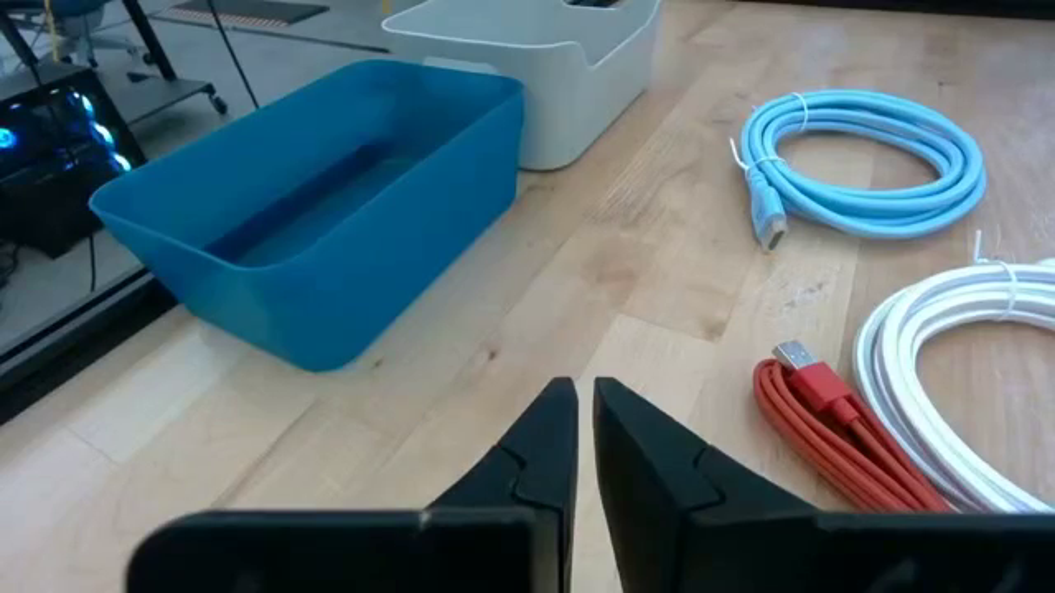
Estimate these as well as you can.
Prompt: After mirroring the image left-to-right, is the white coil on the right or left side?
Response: Left.

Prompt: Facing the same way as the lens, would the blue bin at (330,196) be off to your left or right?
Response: Left.

